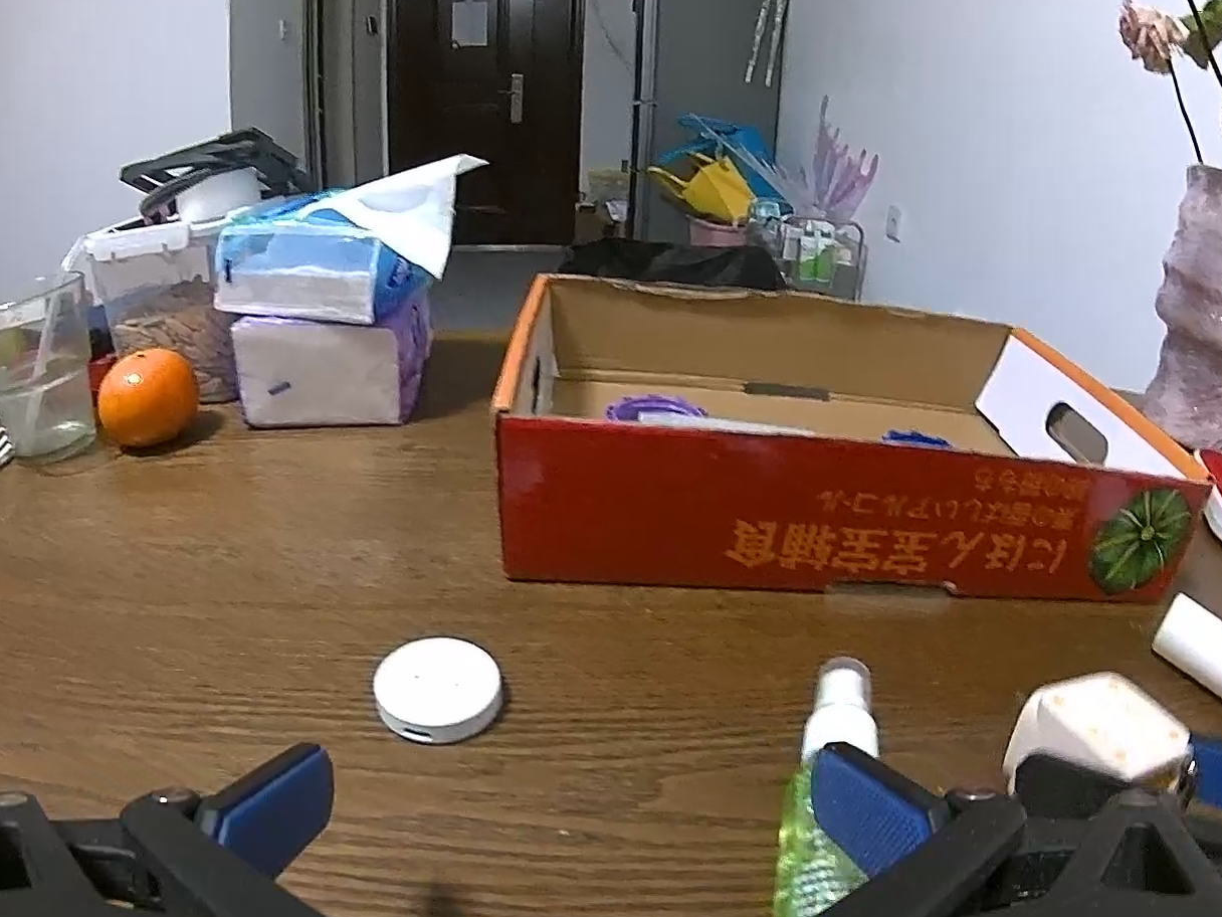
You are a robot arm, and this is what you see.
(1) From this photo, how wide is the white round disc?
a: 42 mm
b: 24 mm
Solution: a
